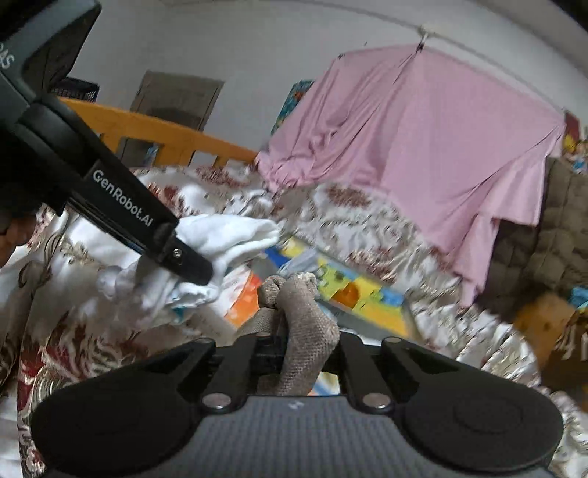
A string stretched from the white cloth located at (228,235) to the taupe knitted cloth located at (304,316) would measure 9.4 cm.
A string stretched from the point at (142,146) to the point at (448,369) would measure 207.6 cm.
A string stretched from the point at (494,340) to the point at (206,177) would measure 79.8 cm.
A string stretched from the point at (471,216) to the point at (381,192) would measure 42.6 cm.
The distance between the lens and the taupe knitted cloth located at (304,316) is 9.9 cm.
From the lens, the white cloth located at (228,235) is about 17.3 cm away.
